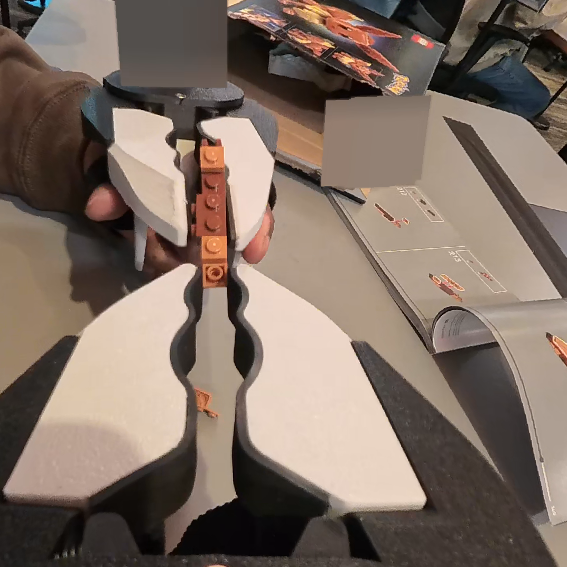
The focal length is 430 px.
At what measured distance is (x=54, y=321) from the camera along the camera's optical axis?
241 mm

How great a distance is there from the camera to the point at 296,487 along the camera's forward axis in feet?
0.22

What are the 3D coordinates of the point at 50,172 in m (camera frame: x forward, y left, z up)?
(0.270, 0.161, 0.075)

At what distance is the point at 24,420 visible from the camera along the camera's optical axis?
67 mm

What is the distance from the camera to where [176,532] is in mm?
199

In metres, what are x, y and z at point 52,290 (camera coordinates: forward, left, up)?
(0.254, 0.152, -0.005)

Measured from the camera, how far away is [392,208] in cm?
46.2

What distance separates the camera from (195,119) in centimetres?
21.3

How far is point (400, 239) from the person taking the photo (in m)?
0.43

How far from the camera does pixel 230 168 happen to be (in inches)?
6.60

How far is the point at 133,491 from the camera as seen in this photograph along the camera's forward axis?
62mm

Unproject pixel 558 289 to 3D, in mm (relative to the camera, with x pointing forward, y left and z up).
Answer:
(479, -266, -8)
